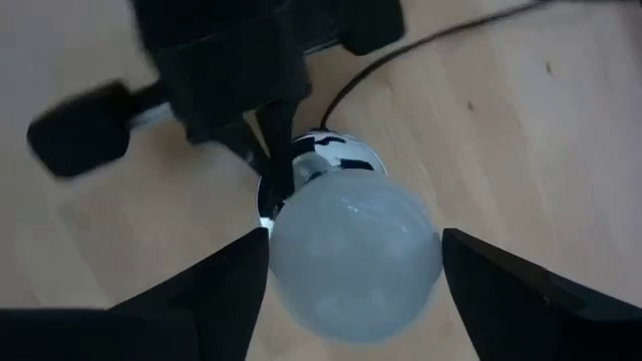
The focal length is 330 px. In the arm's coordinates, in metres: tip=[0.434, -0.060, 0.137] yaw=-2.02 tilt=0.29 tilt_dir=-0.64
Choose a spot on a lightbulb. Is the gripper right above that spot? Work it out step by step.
Lightbulb: pixel (353, 254)
Spot straight below the gripper: (354, 238)
Gap right in the picture ≈ -0.001 m
Gap up in the picture ≈ -0.004 m
Picture right, in the arm's axes = (cos(yaw), sin(yaw)) = (cos(-2.02), sin(-2.02)) = (-0.434, -0.901)
Picture up, in the arm's axes = (-sin(yaw), cos(yaw)) = (0.901, -0.434)
Move = gap right × picture right + gap up × picture up = -0.001 × (-0.434, -0.901) + (-0.004) × (0.901, -0.434) = (-0.003, 0.003) m
Target = tip + move = (0.434, -0.060) + (-0.003, 0.003) = (0.431, -0.057) m
Length of the move = √((-0.003)² + 0.003²) = 0.004 m
Lined up (within 0.02 m)? 0.004 < 0.02, so yes
